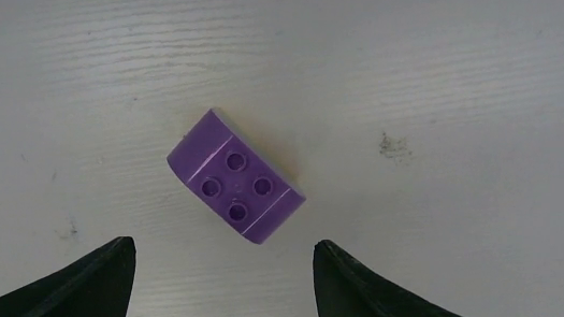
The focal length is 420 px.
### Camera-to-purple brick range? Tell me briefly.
18.2 centimetres, roughly.

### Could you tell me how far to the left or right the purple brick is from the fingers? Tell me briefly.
Roughly 0.5 centimetres to the left.

